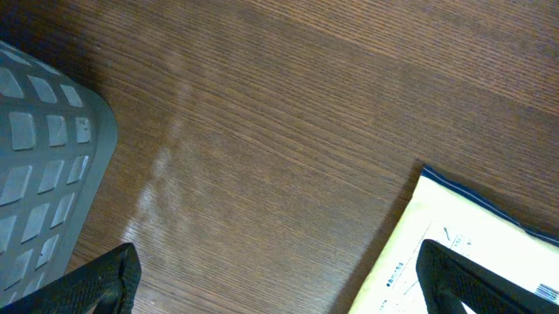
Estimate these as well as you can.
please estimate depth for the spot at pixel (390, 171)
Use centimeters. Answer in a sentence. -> The range from the camera to the spot at pixel (390, 171) is 22.5 cm.
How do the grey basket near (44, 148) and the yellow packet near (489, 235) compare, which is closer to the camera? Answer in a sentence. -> Looking at the grey basket near (44, 148) and the yellow packet near (489, 235), the camera sits closer to the grey basket.
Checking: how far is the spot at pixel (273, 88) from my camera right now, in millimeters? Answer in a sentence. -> Relative to the camera, the spot at pixel (273, 88) sits at a depth of 230 mm.
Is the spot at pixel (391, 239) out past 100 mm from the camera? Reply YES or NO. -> YES.
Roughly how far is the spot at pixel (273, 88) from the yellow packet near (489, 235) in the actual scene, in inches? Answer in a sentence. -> The distance from the spot at pixel (273, 88) to the yellow packet near (489, 235) is 7.5 in.
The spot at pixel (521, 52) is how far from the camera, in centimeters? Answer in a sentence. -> Relative to the camera, the spot at pixel (521, 52) sits at a depth of 20.4 cm.
